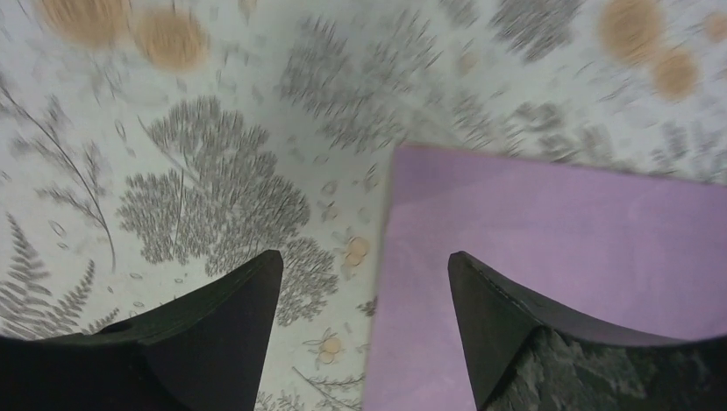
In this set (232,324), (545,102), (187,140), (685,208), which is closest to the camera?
(232,324)

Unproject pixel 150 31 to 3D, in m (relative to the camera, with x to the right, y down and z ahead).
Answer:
(-0.103, -0.084, 0.184)

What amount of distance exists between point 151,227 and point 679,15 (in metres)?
0.319

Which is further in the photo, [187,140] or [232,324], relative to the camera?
[187,140]

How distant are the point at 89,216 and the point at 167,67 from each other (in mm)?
85

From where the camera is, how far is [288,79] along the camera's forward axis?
195mm

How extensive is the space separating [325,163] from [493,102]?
0.099 meters

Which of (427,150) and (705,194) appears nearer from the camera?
(427,150)

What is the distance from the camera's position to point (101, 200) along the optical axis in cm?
19.1

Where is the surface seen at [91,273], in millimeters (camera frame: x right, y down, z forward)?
(-140, 35, 195)

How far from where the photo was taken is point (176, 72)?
0.188 m

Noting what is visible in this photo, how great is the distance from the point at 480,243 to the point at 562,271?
58 millimetres

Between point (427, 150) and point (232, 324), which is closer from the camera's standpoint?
point (232, 324)

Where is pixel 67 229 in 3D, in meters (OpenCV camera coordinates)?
(-0.149, 0.012, 0.190)

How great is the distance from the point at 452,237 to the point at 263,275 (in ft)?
0.416

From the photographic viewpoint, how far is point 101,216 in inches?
7.54

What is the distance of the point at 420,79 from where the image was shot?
0.667 ft

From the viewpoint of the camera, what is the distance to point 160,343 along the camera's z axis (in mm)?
62

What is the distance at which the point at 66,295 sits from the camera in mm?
195

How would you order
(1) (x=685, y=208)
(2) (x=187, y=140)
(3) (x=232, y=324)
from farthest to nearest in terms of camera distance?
(1) (x=685, y=208), (2) (x=187, y=140), (3) (x=232, y=324)

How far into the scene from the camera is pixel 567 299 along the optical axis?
0.232 m

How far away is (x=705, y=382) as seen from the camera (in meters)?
0.040

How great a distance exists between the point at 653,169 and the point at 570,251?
0.237ft
